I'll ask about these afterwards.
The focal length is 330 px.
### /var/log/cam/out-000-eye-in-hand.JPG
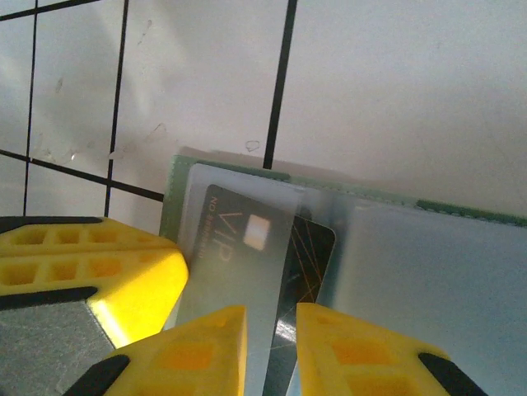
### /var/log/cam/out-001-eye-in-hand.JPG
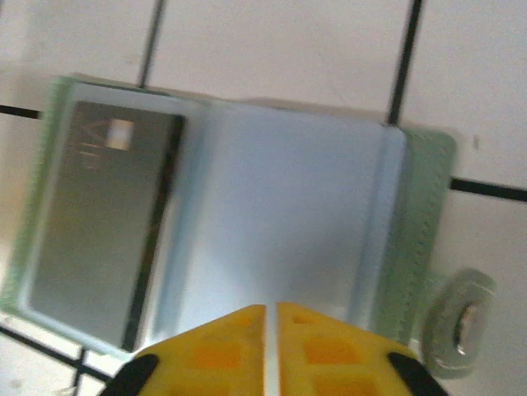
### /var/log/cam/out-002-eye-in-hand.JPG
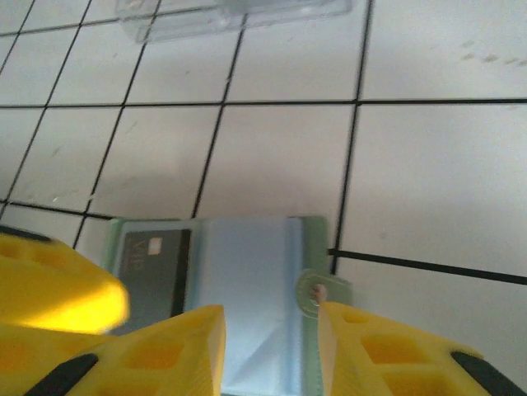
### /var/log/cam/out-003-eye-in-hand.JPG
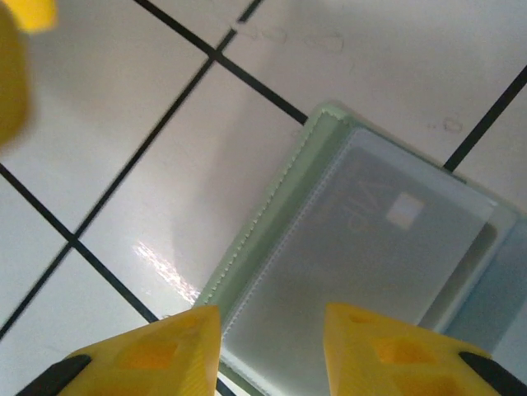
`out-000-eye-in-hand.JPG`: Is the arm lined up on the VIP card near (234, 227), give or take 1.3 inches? yes
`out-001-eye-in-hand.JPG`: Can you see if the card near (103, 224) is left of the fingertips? yes
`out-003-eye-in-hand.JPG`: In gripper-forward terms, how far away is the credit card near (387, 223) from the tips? About 1 inch.
